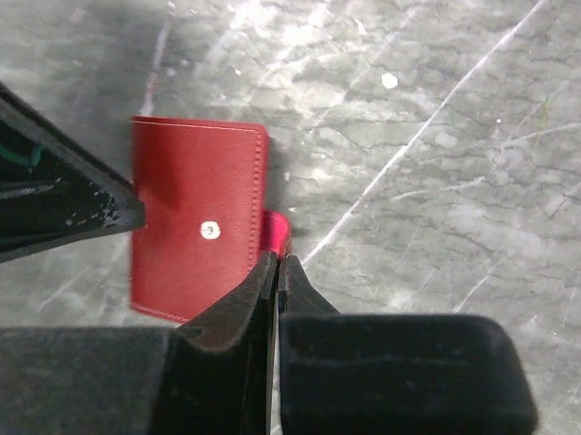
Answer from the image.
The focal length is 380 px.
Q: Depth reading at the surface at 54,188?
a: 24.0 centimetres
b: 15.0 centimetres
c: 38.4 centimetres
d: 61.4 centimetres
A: b
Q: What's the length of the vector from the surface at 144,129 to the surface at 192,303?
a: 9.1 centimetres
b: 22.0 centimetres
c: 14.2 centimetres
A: a
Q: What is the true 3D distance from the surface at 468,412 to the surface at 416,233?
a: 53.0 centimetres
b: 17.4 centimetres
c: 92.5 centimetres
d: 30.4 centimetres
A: b
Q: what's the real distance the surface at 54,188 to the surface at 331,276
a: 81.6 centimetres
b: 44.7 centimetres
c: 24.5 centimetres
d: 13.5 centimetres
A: d
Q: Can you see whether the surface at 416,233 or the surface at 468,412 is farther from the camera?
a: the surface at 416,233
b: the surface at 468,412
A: a
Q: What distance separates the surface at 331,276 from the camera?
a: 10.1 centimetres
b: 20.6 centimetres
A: b
